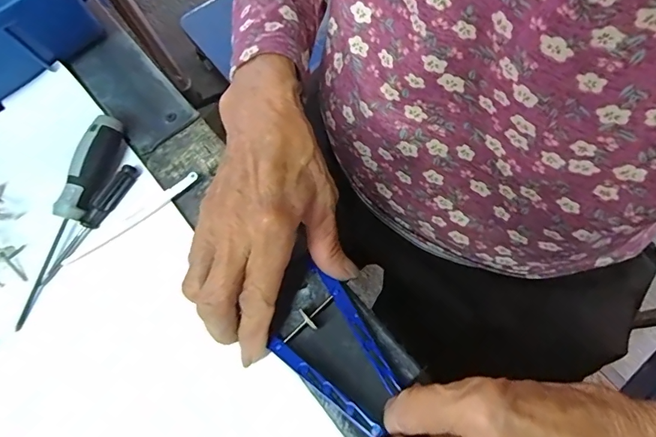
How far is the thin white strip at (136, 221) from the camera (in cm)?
28.1
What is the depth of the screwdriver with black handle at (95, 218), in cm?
28.0
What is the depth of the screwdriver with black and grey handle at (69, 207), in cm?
27.6
